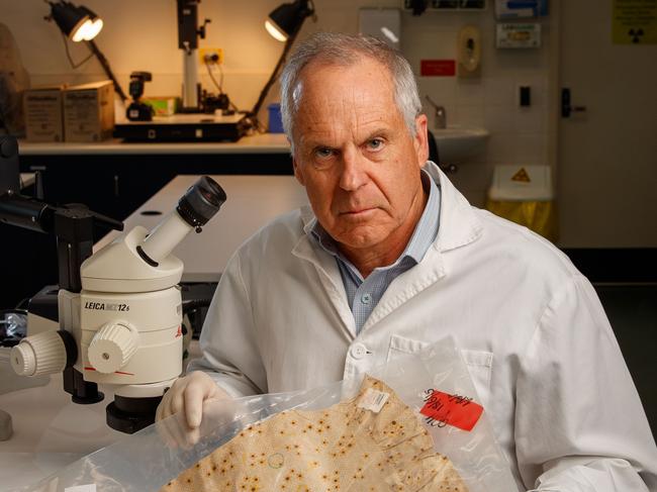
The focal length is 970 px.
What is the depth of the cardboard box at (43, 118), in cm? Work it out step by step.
Opposite edges: (43, 87), (43, 142)
True span ~ 29.6 cm
Span in pixels = 142 - 87 = 55 px
Depth = focal length * true span / span in pixels = 970 * 29.6 / 55 = 522.0 cm
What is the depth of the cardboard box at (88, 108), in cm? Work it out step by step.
Opposite edges: (88, 83), (88, 142)
True span ~ 31.8 cm
Span in pixels = 142 - 83 = 59 px
Depth = focal length * true span / span in pixels = 970 * 31.8 / 59 = 522.8 cm
